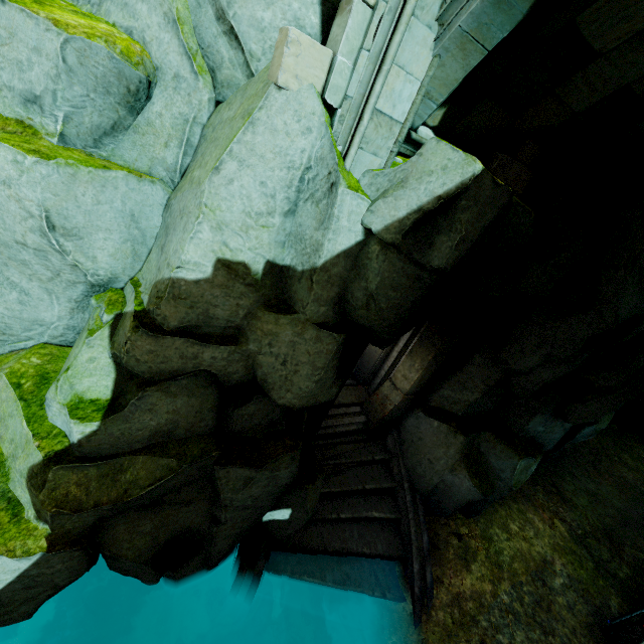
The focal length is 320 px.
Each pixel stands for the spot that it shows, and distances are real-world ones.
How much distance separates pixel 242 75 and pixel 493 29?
8.91 ft

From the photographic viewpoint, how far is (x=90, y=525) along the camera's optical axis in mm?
4238

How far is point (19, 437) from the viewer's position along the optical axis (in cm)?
409

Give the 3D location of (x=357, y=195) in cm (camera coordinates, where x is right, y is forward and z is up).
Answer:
(40, 364, 143)

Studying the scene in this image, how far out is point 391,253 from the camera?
3688 mm

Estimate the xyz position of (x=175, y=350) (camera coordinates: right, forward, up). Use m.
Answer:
(-1.83, 4.03, -0.36)

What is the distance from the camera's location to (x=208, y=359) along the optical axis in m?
4.26

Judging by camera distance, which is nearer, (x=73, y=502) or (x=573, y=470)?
(x=73, y=502)

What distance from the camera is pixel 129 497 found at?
425cm

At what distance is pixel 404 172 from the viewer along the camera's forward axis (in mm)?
3496

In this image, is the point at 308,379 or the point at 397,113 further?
the point at 308,379

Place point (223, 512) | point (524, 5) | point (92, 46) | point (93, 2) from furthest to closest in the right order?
point (223, 512) > point (93, 2) > point (92, 46) > point (524, 5)

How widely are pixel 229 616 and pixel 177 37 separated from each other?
944cm

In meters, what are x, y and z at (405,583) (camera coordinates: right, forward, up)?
(1.91, 7.41, -6.01)

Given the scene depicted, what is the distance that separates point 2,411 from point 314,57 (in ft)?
18.8

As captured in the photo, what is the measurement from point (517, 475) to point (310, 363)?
6792 mm

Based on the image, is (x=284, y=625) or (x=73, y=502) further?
(x=284, y=625)

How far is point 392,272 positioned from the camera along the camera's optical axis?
3.78 m

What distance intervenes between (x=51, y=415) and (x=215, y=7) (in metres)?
5.24

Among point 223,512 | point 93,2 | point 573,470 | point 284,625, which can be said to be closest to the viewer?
point 93,2

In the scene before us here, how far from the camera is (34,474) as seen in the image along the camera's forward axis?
12.8 ft

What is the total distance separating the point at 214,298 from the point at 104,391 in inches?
77.0

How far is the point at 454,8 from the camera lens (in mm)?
3016
